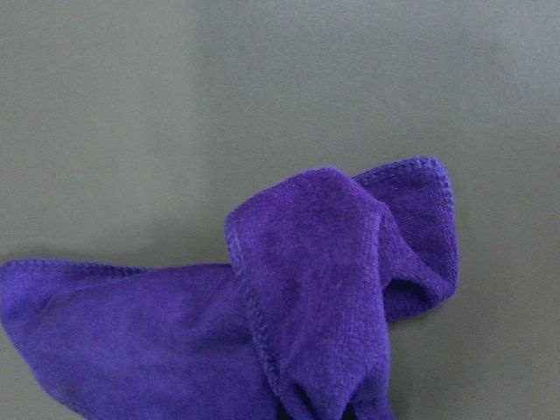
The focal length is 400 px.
the point at (17, 52) camera range:
0.188 m.
the point at (10, 94) camera range:
0.191 m.
the point at (173, 263) camera range:
0.192 m.
